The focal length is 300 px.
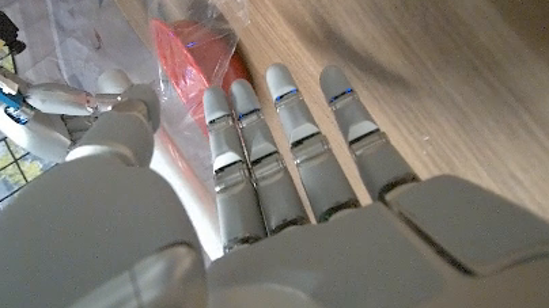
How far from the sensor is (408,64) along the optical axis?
0.522ft

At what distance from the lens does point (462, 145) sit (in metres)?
0.164

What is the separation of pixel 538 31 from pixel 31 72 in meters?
0.858

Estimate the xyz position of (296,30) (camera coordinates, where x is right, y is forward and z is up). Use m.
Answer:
(0.015, 0.215, 0.080)

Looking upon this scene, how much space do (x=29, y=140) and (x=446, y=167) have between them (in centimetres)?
40.0

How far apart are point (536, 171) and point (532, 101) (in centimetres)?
3.4

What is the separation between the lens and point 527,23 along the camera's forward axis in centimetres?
11.2

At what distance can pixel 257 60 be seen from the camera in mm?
292

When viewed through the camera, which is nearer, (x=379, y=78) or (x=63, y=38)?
(x=379, y=78)

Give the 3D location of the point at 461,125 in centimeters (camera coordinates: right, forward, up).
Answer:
(9.1, 15.7, 1.3)

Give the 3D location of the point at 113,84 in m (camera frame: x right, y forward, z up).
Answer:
(-0.221, 0.396, 0.087)

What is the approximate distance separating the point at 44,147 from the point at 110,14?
0.512m

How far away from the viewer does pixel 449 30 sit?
5.26 inches

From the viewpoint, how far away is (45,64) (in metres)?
0.663

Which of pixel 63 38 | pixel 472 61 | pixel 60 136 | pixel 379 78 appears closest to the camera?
pixel 472 61

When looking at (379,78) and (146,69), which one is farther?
(146,69)

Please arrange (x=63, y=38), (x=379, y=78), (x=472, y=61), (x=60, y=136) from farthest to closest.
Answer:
(x=63, y=38) → (x=60, y=136) → (x=379, y=78) → (x=472, y=61)

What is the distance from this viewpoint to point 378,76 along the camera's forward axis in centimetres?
18.0

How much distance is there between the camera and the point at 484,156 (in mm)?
158

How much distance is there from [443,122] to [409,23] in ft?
0.169

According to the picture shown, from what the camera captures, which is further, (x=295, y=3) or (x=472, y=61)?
(x=295, y=3)

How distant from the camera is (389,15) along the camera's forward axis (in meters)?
0.151

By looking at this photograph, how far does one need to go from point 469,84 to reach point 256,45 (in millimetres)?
182
